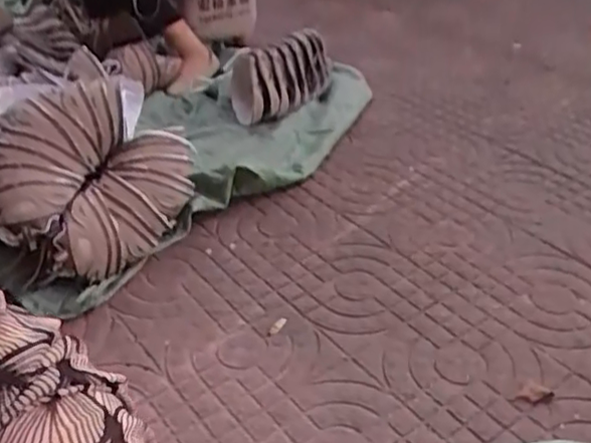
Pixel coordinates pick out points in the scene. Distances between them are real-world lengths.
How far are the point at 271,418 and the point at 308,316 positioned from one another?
0.781ft

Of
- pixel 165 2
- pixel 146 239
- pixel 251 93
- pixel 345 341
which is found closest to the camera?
pixel 345 341

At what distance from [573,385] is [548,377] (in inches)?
1.51

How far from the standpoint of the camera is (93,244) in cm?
117.4

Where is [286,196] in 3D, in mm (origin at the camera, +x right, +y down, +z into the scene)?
(-19, -57, 1488)

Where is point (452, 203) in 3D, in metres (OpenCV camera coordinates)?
(0.347, -0.040, 1.422)

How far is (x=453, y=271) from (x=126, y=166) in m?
0.683

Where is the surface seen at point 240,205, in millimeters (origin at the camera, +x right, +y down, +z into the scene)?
(-120, -35, 1438)

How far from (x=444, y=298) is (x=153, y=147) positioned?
64.3 centimetres

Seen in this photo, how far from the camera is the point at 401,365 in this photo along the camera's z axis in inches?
40.92

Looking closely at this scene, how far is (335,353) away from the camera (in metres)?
1.076

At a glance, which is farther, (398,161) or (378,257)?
(398,161)

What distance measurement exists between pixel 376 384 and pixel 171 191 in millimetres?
554

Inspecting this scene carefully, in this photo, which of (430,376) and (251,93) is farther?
(251,93)

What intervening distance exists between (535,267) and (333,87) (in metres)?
0.893

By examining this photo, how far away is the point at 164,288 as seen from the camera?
1226 mm

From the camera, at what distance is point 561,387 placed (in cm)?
98.3

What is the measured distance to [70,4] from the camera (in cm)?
224.6

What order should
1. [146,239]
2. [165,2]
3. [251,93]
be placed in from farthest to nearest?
[165,2], [251,93], [146,239]

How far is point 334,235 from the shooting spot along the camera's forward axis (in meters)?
1.339

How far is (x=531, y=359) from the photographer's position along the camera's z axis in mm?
1039

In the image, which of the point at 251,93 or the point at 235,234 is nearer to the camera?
the point at 235,234

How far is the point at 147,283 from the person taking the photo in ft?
4.085
